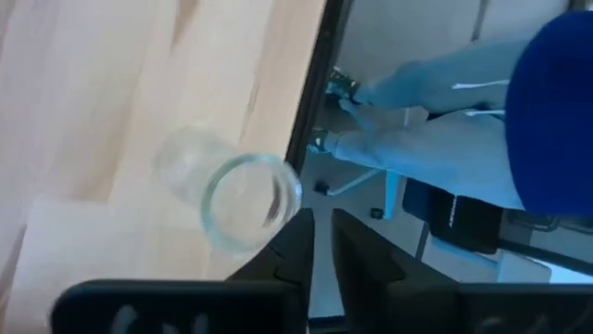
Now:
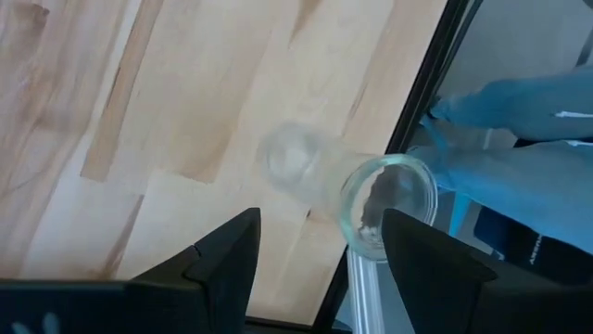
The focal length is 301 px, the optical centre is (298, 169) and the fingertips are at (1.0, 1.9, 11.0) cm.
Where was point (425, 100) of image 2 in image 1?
[320, 94]
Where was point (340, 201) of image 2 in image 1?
[201, 201]
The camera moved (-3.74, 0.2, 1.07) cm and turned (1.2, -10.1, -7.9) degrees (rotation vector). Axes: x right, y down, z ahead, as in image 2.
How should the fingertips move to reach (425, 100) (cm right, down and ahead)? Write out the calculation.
Match in image 1: (320, 94)
Lens distortion: small
Without the rotation = (320, 94) rotated by (-1.2, 10.1, 7.9) degrees = (384, 106)
Disparity in x = 384 - 425 = -41 px
Pixels from centre = 384 - 298 = 86 px
Depth = (focal length * move right - pixels from centre * move ahead) / disparity = (301 * (-3.74) - 86 * 1.07) / (-41) = (-1125.74 - 92.02) / (-41) = -1217.76 / (-41) = 29.7 cm
Right of the camera = (x - centre x) * depth / focal length = (425 - 298) * 29.7 / 301 = 12.5 cm
Down from the camera = (y - centre y) * depth / focal length = (100 - 169) * 29.7 / 301 = -6.8 cm
Offset = (right, down, depth) - fingertips = (12.5, -6.8, 29.7) - (1.0, 1.9, 11.0) = (11.5, -8.7, 18.7) cm
Between the fingers? no
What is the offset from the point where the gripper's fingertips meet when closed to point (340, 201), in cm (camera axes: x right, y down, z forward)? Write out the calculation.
Match in image 1: (201, 201)
Lens distortion: small
Without the rotation = (201, 201) rotated by (-1.2, 10.1, 7.9) degrees = (253, 196)
Disparity in x = 253 - 340 = -87 px
Pixels from centre = 253 - 298 = -45 px
Depth = (focal length * move right - pixels from centre * move ahead) / disparity = (301 * (-3.74) - (-45) * 1.07) / (-87) = (-1125.74 - (-48.15)) / (-87) = -1077.59 / (-87) = 12.4 cm
Right of the camera = (x - centre x) * depth / focal length = (340 - 298) * 12.4 / 301 = 1.7 cm
Down from the camera = (y - centre y) * depth / focal length = (201 - 169) * 12.4 / 301 = 1.3 cm
Offset = (right, down, depth) - fingertips = (1.7, 1.3, 12.4) - (1.0, 1.9, 11.0) = (0.7, -0.6, 1.4) cm
Between the fingers? no
